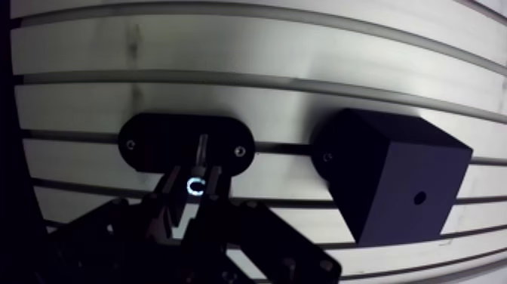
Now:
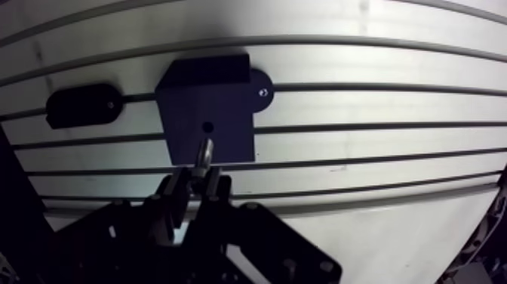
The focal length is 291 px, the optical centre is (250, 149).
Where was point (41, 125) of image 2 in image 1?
[95, 160]
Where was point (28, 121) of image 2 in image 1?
[72, 148]
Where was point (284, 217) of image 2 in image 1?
out of view
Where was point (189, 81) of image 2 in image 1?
[413, 139]
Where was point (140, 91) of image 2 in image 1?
[284, 139]
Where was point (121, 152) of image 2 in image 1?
hidden
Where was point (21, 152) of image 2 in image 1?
[44, 192]
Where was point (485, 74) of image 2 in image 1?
out of view
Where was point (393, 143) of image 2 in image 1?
[490, 216]
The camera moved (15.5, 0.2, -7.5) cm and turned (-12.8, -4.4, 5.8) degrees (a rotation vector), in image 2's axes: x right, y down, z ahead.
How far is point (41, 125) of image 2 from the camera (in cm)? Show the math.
Match in image 1: (95, 160)
Lens distortion: too large to triangulate
Estimated depth: about 30.2 cm
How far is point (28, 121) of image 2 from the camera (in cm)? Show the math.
Match in image 1: (72, 148)
Lens distortion: too large to triangulate
Estimated depth: about 29.8 cm
